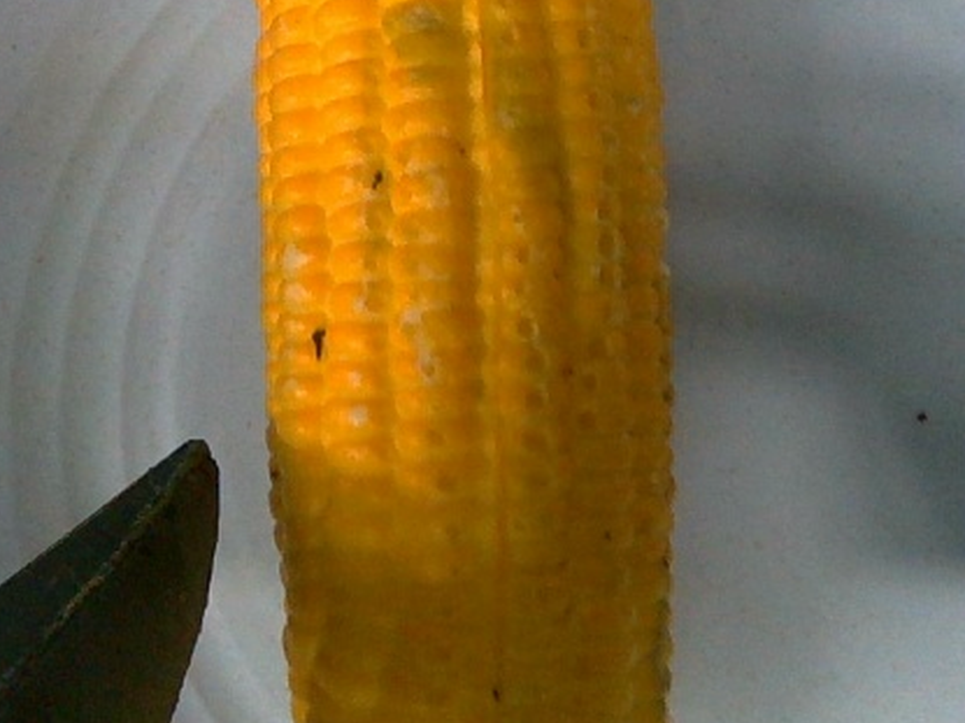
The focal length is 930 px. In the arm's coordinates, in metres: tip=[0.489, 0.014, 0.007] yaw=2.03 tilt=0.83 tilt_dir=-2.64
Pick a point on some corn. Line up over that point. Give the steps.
Corn: at (466, 312)
Where the gripper would land: (594, 462)
Offset right in the image ≈ -0.013 m
Offset up in the image ≈ 0.012 m
Image right, in the arm's axes = (cos(yaw), sin(yaw)) = (cos(2.03), sin(2.03)) = (-0.443, 0.896)
Image up, in the arm's axes = (-sin(yaw), cos(yaw)) = (-0.896, -0.443)
Move = offset right × image right + offset up × image up = -0.013 × (-0.443, 0.896) + 0.012 × (-0.896, -0.443) = (-0.005, -0.017) m
Goal = tip + move = (0.489, 0.014) + (-0.005, -0.017) = (0.484, -0.003) m
Distance to move = √((-0.005)² + (-0.017)²) = 0.018 m
Already lined up (within 0.02 m)? 0.018 < 0.02, so yes
